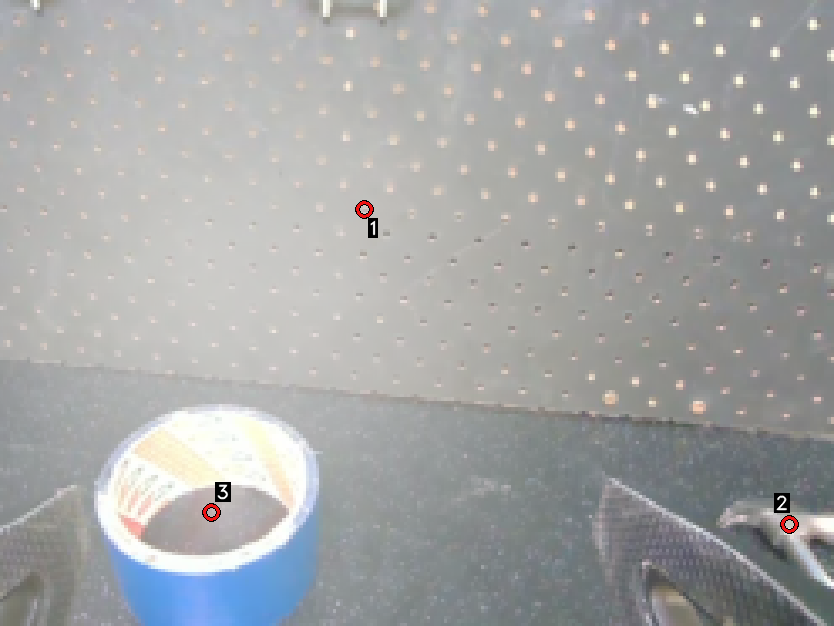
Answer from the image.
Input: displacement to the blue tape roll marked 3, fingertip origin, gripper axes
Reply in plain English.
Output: You'd move 2.7 inches left, 5.6 inches down and 5.0 inches forward.
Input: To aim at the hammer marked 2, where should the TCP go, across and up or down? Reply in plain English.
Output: Roughly 8.1 inches right and 5.3 inches down.
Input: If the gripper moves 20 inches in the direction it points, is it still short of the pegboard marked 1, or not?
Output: No.
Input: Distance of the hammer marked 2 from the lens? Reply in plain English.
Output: It's about 10.3 inches away.
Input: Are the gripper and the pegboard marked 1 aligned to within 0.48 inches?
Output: No.
